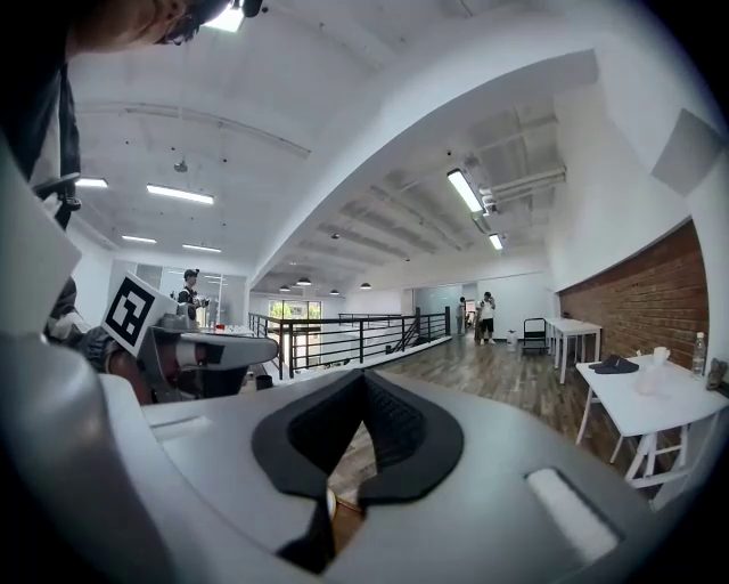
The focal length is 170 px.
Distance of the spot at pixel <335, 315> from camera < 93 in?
No

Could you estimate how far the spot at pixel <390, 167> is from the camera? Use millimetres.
1076 mm

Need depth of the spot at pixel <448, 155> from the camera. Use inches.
81.8 in

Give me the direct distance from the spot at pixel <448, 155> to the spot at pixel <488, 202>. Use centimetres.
94.4 cm

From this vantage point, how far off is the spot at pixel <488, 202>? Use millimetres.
2189 mm

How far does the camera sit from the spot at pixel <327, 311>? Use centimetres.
566.1 cm

